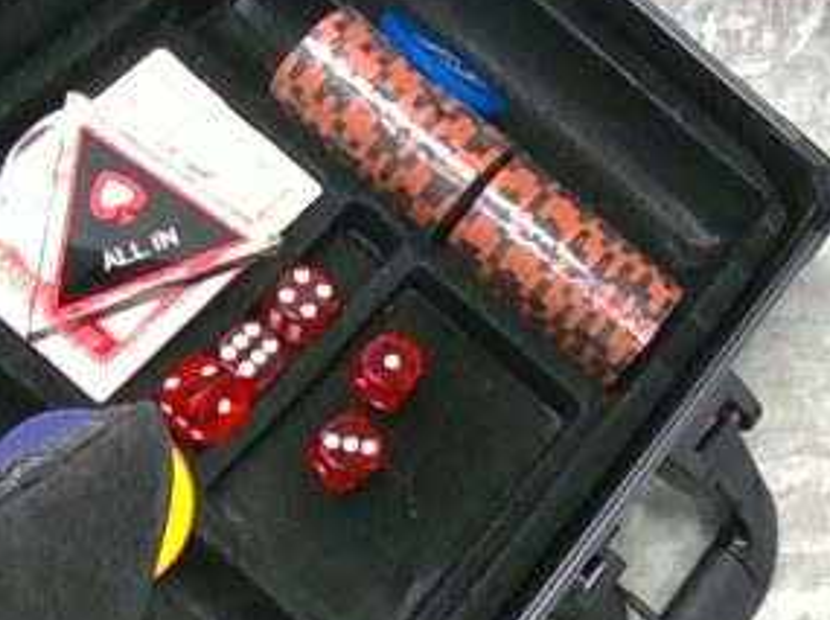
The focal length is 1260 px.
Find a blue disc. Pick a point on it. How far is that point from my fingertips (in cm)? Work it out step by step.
Where the fingertips would meet: pixel (524, 441), depth: about 14.9 cm
Blue disc: pixel (438, 59), depth: about 41.0 cm
Ahead = object depth - fingertip depth = 41.0 - 14.9 = 26.1 cm
Right of the fingertips: about -3.9 cm
Down from the fingertips: about -9.3 cm
Total distance = sqrt(ahead^2 + right^2 + down^2) = sqrt(26.1^2 + (-3.9)^2 + (-9.3)^2) = 28.0 cm
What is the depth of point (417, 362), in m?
0.371
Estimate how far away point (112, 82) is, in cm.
36.9
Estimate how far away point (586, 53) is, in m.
0.418
